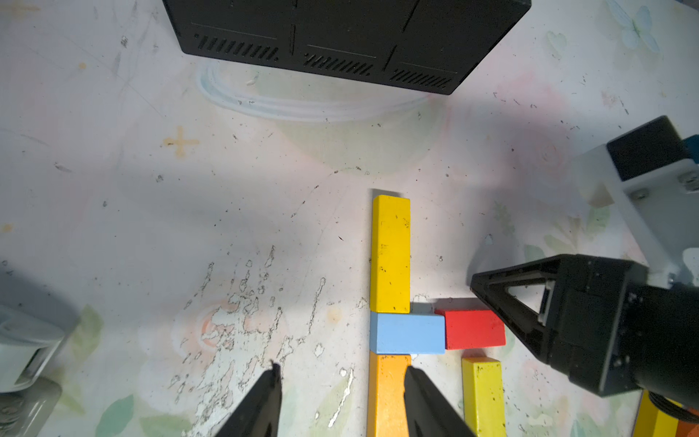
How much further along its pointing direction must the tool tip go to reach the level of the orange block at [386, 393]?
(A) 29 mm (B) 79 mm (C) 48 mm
(C) 48 mm

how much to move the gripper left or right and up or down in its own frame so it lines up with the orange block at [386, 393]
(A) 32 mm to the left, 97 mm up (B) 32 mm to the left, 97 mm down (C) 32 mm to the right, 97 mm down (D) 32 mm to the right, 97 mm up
(C) 32 mm to the right, 97 mm down

